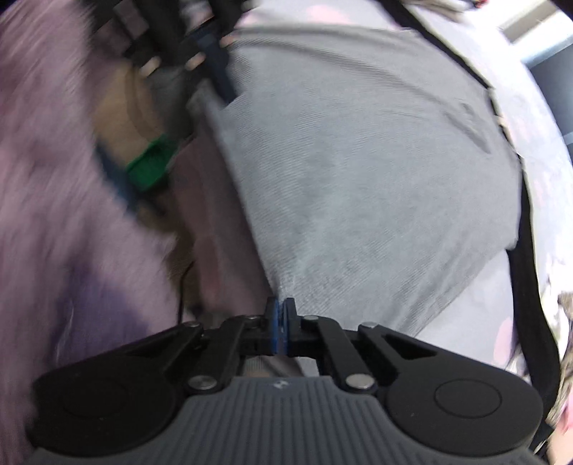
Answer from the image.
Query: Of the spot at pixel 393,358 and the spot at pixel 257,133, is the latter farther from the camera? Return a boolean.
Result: True
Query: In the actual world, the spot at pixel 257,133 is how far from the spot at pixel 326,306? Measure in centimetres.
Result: 14.9 cm
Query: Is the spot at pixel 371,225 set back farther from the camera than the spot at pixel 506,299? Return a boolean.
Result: False
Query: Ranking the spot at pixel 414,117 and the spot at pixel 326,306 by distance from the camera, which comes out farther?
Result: The spot at pixel 414,117
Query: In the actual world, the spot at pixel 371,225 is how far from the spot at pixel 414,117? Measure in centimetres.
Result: 15.0 cm
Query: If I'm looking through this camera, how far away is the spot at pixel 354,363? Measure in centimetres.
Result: 6.4 cm
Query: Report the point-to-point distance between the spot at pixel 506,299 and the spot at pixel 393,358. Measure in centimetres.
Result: 36.5 cm
